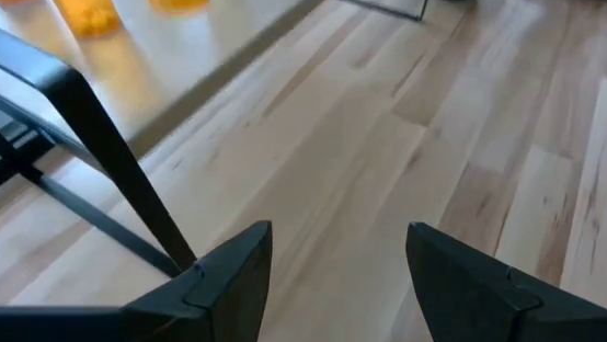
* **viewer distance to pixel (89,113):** 4.3 inches.
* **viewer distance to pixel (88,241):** 10.6 inches.
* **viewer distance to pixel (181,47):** 6.5 inches.
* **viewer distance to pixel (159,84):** 5.8 inches.
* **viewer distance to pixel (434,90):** 14.4 inches.
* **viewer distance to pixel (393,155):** 12.3 inches.
